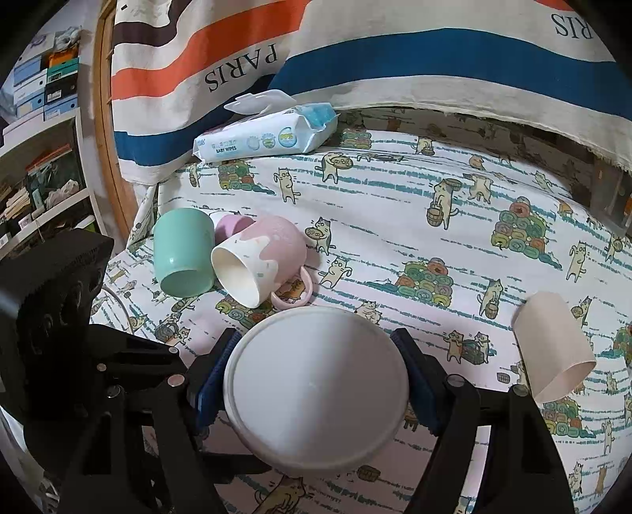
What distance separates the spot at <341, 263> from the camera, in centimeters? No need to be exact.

I'd estimate 33 cm.

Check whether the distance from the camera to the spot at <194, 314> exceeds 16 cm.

yes

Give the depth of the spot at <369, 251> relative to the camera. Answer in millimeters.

307 mm.

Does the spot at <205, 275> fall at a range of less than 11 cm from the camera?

no

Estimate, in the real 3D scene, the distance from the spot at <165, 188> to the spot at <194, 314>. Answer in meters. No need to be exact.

approx 0.30 m

